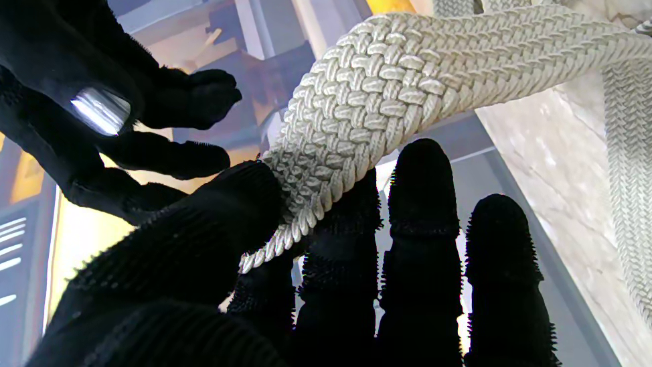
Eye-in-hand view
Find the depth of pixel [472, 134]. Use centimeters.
48.5 centimeters
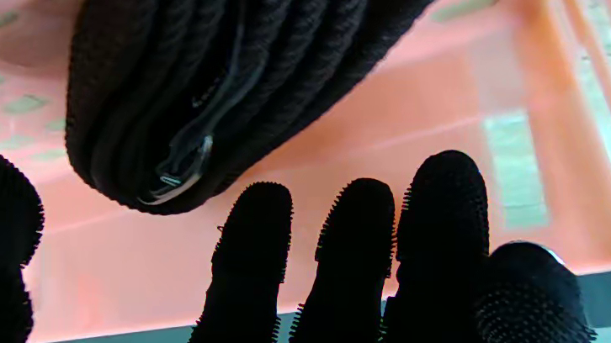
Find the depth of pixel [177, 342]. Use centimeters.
43.6 centimeters
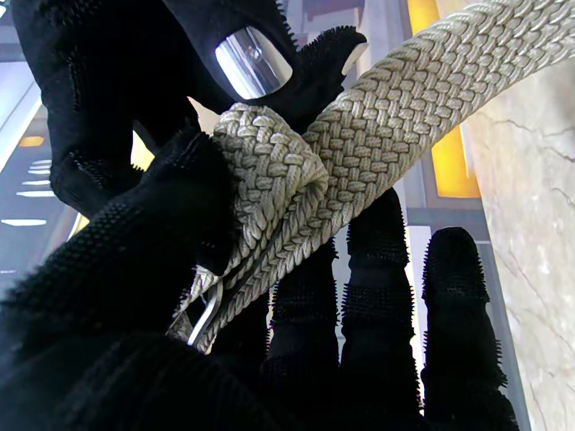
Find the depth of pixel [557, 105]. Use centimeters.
28.8 centimeters
